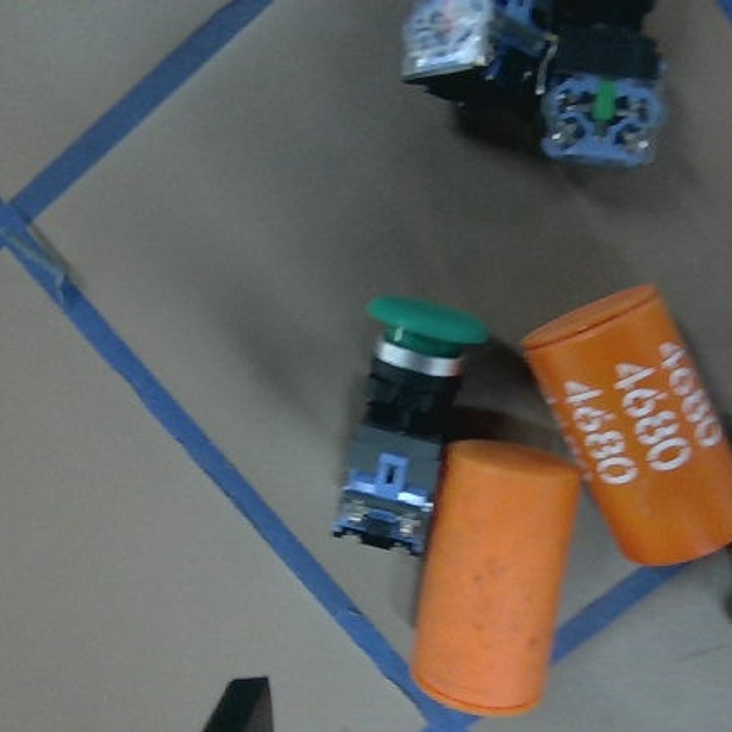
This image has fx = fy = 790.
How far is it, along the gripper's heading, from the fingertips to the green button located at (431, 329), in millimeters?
~80 millimeters.
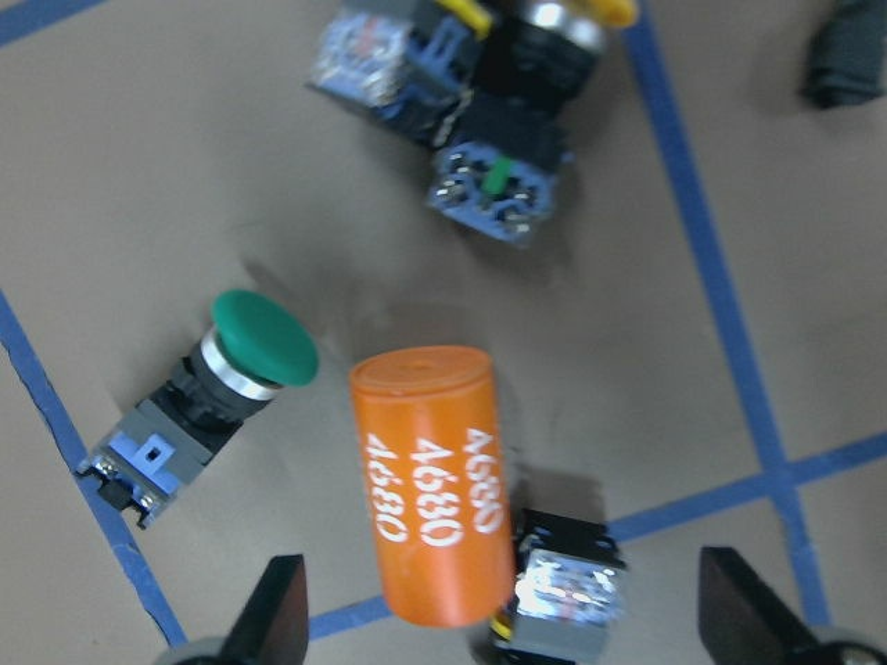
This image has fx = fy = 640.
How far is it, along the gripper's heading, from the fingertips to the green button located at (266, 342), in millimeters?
~39 millimeters.
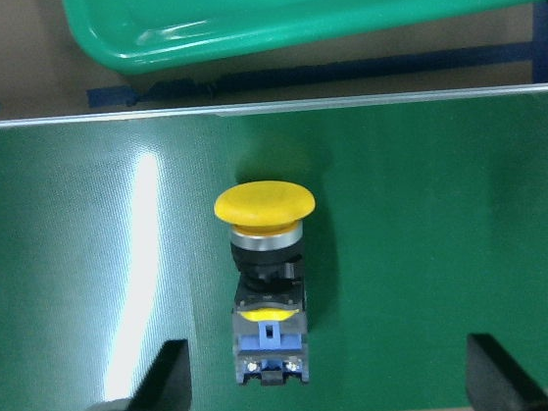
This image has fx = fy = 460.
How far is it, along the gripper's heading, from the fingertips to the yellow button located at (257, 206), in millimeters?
~18 millimeters.
